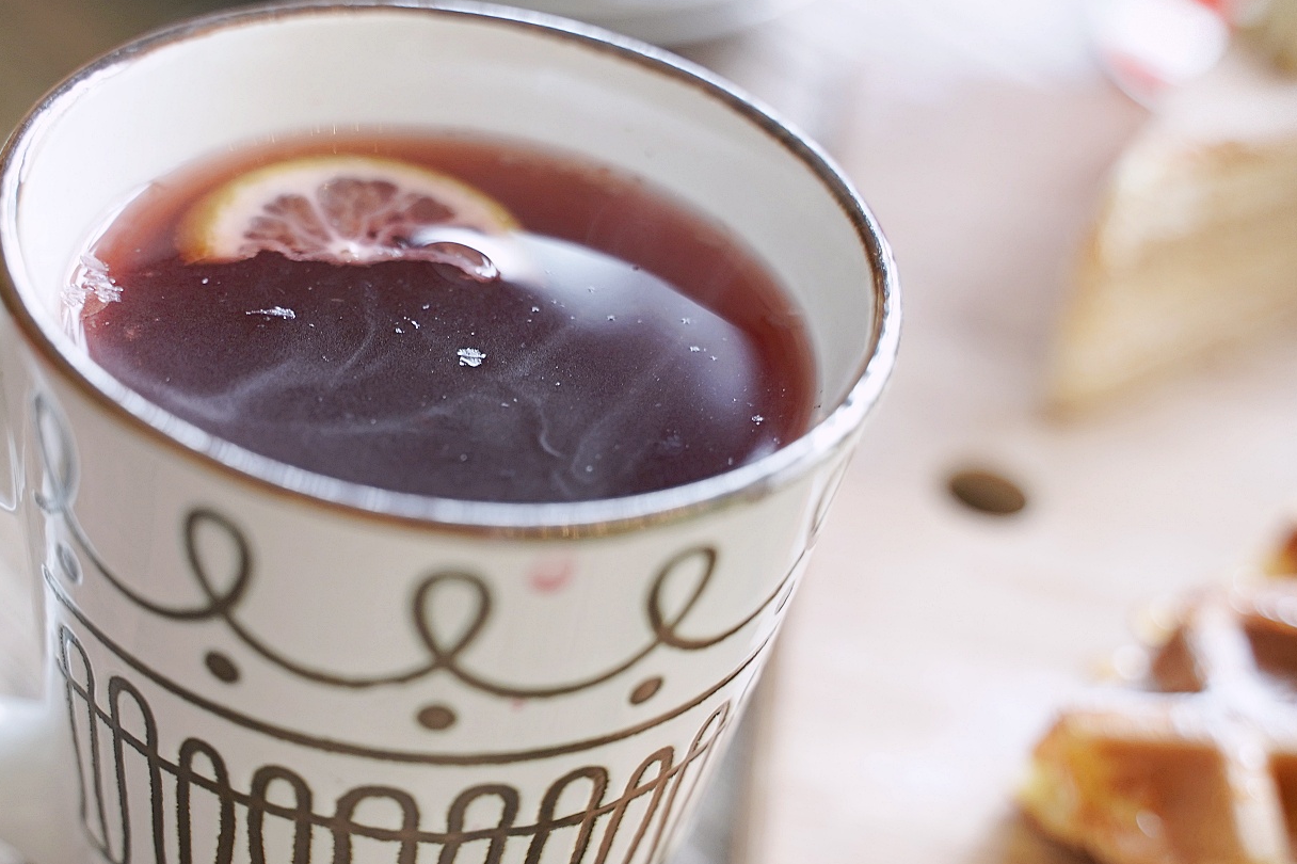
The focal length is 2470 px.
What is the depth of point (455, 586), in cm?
20.7
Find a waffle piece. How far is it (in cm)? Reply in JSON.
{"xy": [1289, 834], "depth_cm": 30.1}
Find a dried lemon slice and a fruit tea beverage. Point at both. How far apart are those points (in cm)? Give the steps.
Dried lemon slice: at (343, 213), depth ≈ 26.6 cm
Fruit tea beverage: at (446, 316), depth ≈ 25.2 cm
Difference across the image ≈ 1.7 cm
Depth difference = 26.6 − 25.2 = 1.4 cm
Distance = √(difference across the image² + depth difference²) = √(1.7² + 1.4²) = 2.2 cm
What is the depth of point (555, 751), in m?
0.224
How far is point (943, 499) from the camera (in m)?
0.357
